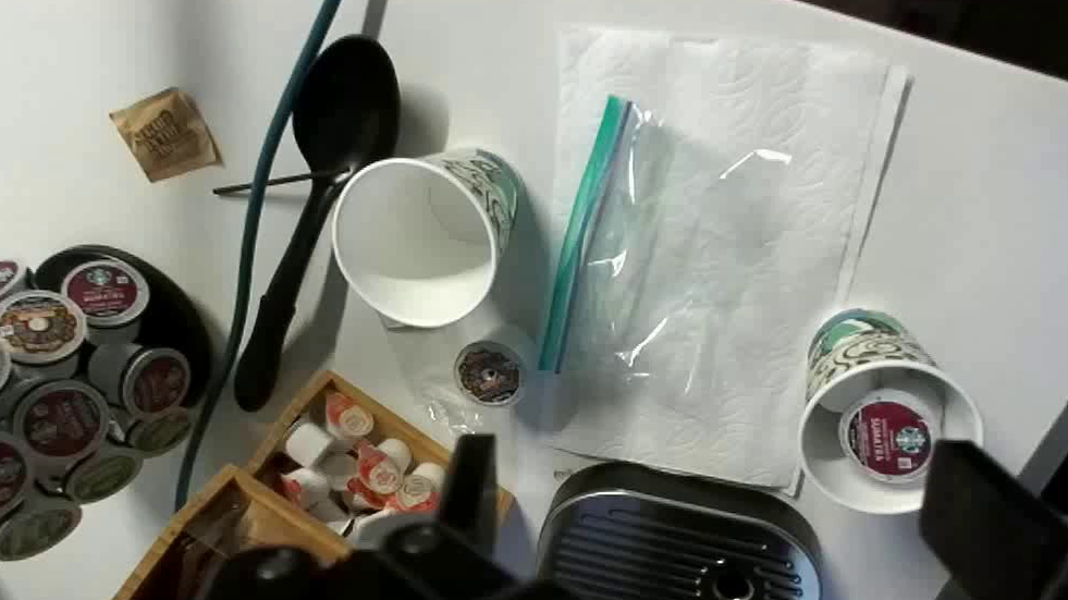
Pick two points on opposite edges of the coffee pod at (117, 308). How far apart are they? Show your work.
Actual size ≈ 6.2 cm
Opposite edges: (89, 262), (134, 337)
Size in the image = √((134 - 89)² + (337 - 262)²) = 87 px
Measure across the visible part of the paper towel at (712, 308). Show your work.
Actual size ≈ 28.4 cm
Opposite edges: (700, 472), (734, 38)
Size in the image = √((734 - 700)² + (472 - 38)²) = 435 px
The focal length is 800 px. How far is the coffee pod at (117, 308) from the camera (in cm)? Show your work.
Distance from the camera = focal length × actual size / size in the image = 800 × 6.2 / 87 = 57.0 cm
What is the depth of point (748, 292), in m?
0.504
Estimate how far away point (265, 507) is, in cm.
48.1
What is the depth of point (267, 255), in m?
0.562
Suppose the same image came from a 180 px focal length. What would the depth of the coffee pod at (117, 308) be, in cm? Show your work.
Distance from the camera = focal length × actual size / size in the image = 180 × 6.2 / 87 = 12.8 cm
